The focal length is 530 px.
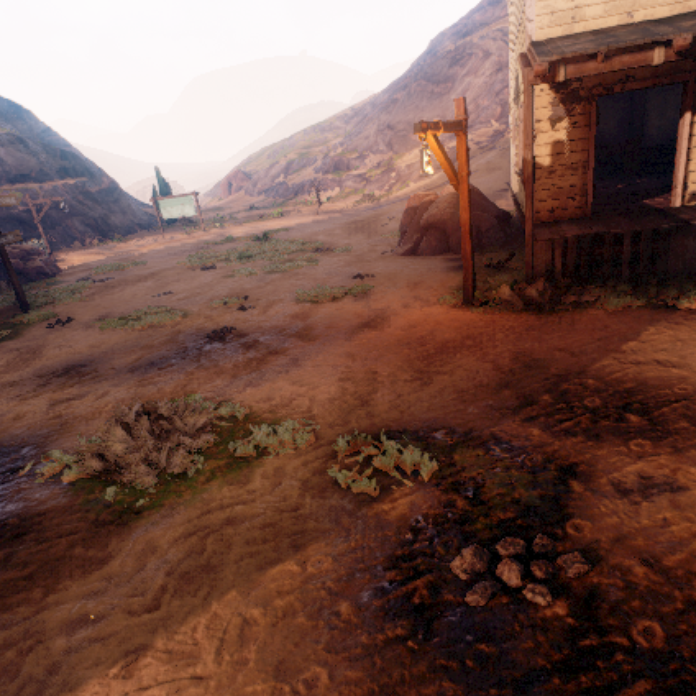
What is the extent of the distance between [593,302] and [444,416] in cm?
467

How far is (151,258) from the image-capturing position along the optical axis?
75.3 ft

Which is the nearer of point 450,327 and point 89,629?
point 89,629

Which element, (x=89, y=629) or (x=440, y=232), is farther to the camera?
(x=440, y=232)

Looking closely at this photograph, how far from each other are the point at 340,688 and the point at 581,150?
11.0m

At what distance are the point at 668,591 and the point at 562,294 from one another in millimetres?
6254

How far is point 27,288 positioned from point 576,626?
68.9ft

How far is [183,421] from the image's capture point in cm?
563

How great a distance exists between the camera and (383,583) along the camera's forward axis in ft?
11.7

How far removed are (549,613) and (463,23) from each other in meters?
66.5

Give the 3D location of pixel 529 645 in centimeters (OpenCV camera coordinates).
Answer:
(107, 176, 289)

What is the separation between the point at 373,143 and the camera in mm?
48782

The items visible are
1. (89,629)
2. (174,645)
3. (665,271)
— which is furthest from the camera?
(665,271)

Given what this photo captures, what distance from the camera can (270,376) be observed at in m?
7.87

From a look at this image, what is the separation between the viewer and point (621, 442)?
4807 millimetres

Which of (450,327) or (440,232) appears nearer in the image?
(450,327)

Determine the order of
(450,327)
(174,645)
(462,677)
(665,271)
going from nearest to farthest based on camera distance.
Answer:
1. (462,677)
2. (174,645)
3. (450,327)
4. (665,271)

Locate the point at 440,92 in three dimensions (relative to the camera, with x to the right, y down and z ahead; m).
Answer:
(7.79, -20.85, 46.11)

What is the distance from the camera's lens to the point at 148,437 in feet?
18.4

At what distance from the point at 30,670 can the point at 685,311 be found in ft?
29.5

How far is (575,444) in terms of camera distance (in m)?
4.90

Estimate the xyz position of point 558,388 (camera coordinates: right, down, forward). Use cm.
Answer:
(249, 50, 610)

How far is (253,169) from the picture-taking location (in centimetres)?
6812
